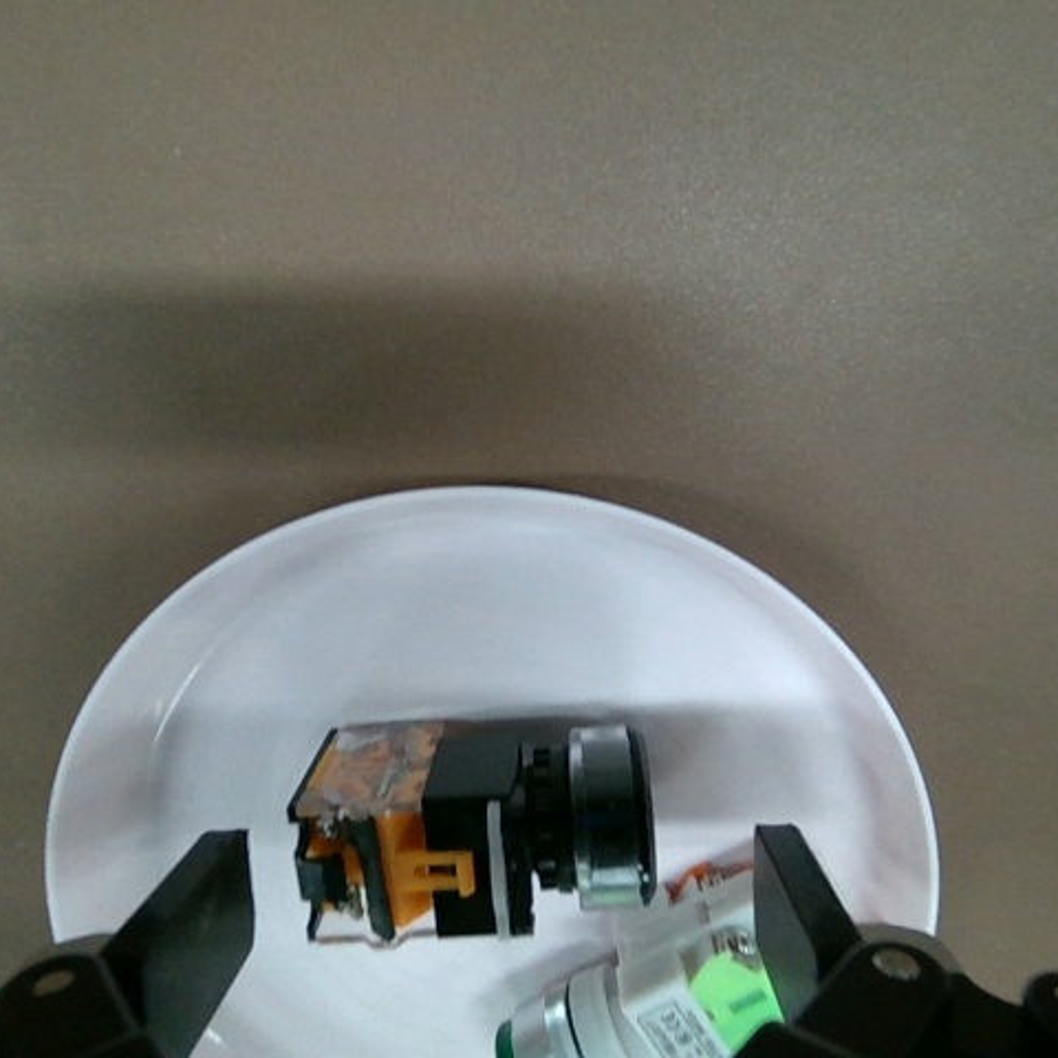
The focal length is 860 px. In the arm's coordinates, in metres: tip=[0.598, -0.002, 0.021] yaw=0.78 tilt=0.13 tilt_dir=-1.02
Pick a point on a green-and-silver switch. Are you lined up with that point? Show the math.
Green-and-silver switch: at (653, 1001)
Going straight down, the gripper lands at: (501, 842)
Gap right in the image ≈ 0.029 m
Gap up in the image ≈ -0.034 m
Image right, in the arm's axes = (cos(yaw), sin(yaw)) = (cos(0.78), sin(0.78)) = (0.711, 0.703)
Image up, in the arm's axes = (-sin(yaw), cos(yaw)) = (-0.703, 0.711)
Move = gap right * image right + gap up * image up = 0.029 * (0.711, 0.703) + (-0.034) * (-0.703, 0.711) = (0.045, -0.004) m
Target = tip + move = (0.598, -0.002) + (0.045, -0.004) = (0.643, -0.006) m
Length of the move = sqrt(0.045^2 + (-0.004)^2) = 0.045 m
Lined up (within 0.02 m)? 0.045 >= 0.02, so no
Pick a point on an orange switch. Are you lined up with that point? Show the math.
Orange switch: at (477, 834)
Going straight down, the gripper lands at: (501, 842)
Gap right in the image ≈ -0.004 m
Gap up in the image ≈ 0.006 m
Image right, in the arm's axes = (cos(yaw), sin(yaw)) = (cos(0.78), sin(0.78)) = (0.711, 0.703)
Image up, in the arm's axes = (-sin(yaw), cos(yaw)) = (-0.703, 0.711)
Move = gap right * image right + gap up * image up = -0.004 * (0.711, 0.703) + 0.006 * (-0.703, 0.711) = (-0.007, 0.001) m
Target = tip + move = (0.598, -0.002) + (-0.007, 0.001) = (0.591, -0.001) m
Length of the move = sqrt((-0.007)^2 + 0.001^2) = 0.007 m
Lined up (within 0.02 m)? 0.007 < 0.02, so yes
